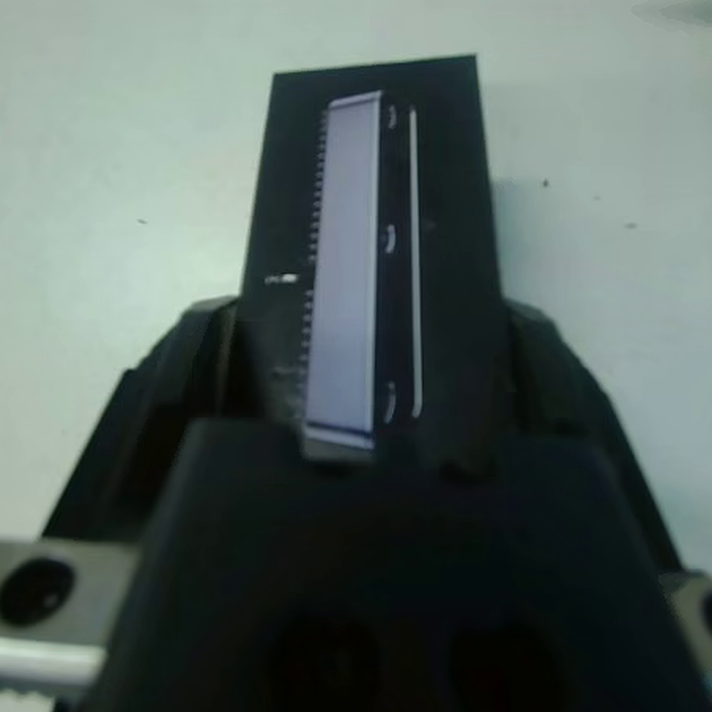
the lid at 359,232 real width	0.055 m
